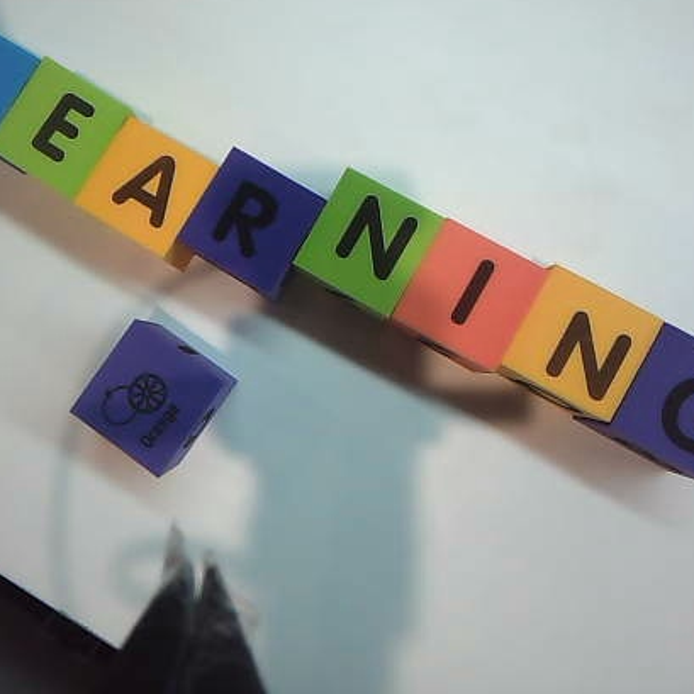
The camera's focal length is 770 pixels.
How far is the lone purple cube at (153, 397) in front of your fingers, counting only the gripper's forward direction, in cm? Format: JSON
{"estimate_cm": 20.8}

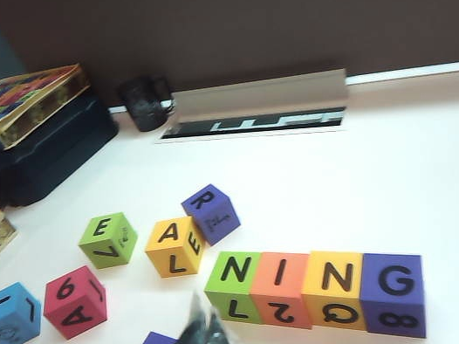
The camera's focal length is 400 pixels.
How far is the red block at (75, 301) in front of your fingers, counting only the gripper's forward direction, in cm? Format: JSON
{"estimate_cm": 24.6}

